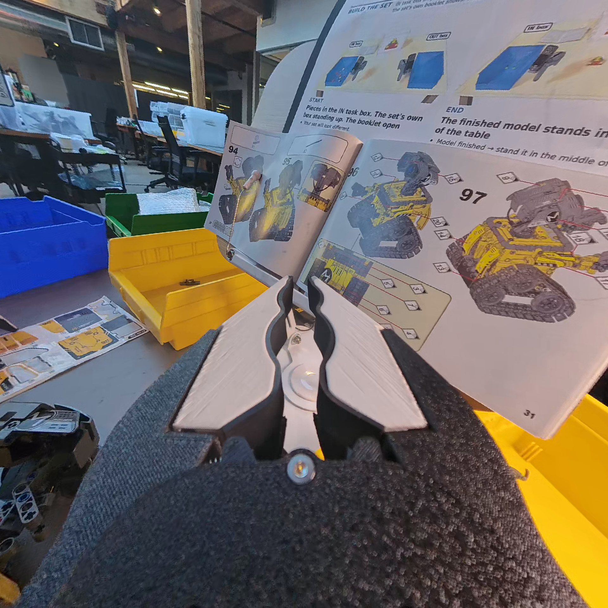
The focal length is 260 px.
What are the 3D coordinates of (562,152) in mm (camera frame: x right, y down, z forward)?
(138, -81, 136)

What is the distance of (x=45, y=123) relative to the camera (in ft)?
6.461

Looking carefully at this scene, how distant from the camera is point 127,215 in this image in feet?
2.244

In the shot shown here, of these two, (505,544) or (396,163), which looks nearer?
(505,544)

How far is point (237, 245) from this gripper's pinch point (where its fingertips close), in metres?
0.149

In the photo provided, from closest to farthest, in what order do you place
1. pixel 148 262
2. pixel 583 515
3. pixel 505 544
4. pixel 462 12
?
pixel 505 544
pixel 462 12
pixel 583 515
pixel 148 262

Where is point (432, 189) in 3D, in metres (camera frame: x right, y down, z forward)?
(0.082, -0.073, 0.162)

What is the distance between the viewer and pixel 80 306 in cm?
41.6

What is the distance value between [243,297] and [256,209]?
0.170 meters

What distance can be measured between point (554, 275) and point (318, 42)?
0.286 meters

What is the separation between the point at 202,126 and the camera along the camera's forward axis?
11.696ft

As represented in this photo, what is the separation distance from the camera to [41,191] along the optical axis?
8.024 feet

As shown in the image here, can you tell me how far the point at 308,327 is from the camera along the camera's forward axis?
1.445ft

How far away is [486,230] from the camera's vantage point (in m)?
0.145

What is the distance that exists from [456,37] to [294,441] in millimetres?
360

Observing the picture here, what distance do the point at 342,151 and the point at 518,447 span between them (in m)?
0.371

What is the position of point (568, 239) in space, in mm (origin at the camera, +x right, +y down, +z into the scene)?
(131, -32, 127)

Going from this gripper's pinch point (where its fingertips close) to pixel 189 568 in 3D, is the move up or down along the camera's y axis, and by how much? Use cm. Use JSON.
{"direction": "down", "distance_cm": 5.5}

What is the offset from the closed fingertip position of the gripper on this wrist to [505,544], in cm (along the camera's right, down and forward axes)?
(3.3, 5.4, -11.0)

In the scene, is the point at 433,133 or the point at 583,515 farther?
the point at 583,515

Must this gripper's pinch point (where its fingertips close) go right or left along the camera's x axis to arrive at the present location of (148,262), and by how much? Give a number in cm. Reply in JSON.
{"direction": "left", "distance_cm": 28.2}

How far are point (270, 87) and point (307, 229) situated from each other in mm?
192

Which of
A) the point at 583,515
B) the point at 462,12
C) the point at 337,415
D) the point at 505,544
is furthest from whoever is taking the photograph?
the point at 583,515

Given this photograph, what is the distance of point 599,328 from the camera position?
117 mm

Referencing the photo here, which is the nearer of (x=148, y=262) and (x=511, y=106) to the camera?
(x=511, y=106)

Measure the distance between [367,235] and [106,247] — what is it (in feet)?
1.819

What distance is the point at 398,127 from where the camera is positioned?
7.53 inches
